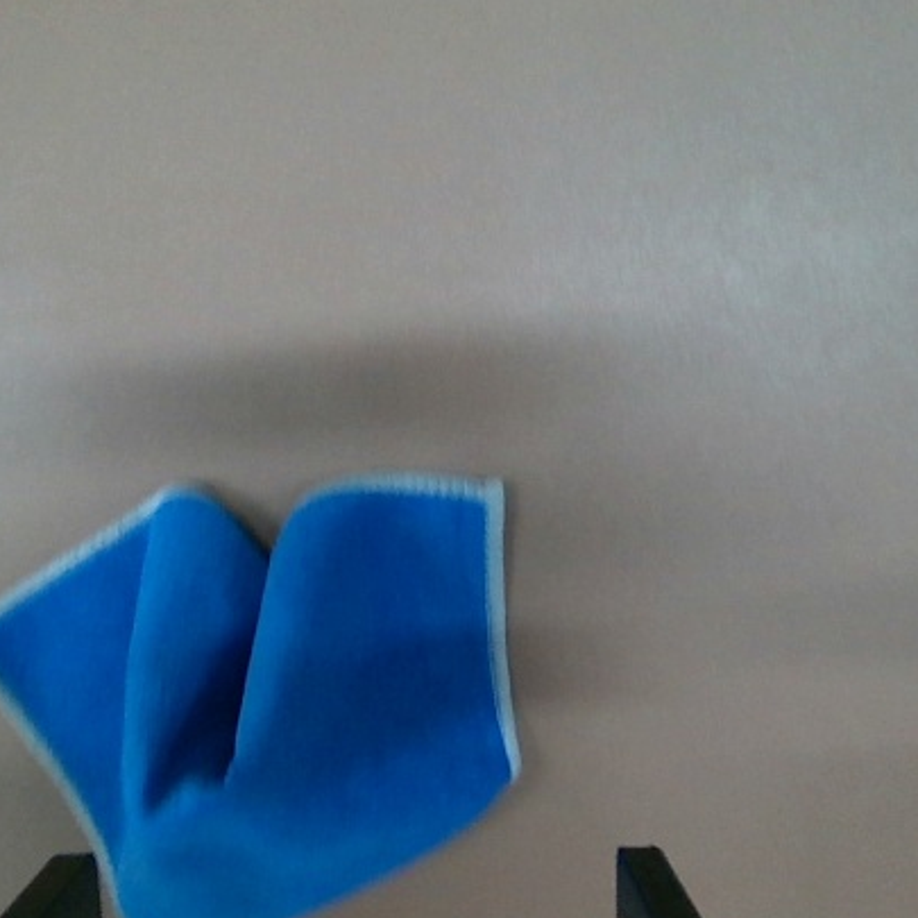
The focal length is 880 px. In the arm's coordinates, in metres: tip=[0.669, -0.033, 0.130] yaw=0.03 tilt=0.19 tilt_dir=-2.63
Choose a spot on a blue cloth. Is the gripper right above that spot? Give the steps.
Blue cloth: pixel (266, 731)
Spot straight below the gripper: (449, 646)
Gap right in the picture ≈ -0.046 m
Gap up in the picture ≈ -0.010 m
Picture right, in the arm's axes = (cos(yaw), sin(yaw)) = (cos(0.03), sin(0.03)) = (1.000, 0.030)
Picture up, in the arm's axes = (-sin(yaw), cos(yaw)) = (-0.030, 1.000)
Move = gap right × picture right + gap up × picture up = -0.046 × (1.000, 0.030) + (-0.010) × (-0.030, 1.000) = (-0.046, -0.011) m
Goal = tip + move = (0.669, -0.033) + (-0.046, -0.011) = (0.623, -0.044) m
Length of the move = √((-0.046)² + (-0.011)²) = 0.047 m
Lined up (within 0.02 m)? 0.047 ≥ 0.02, so no
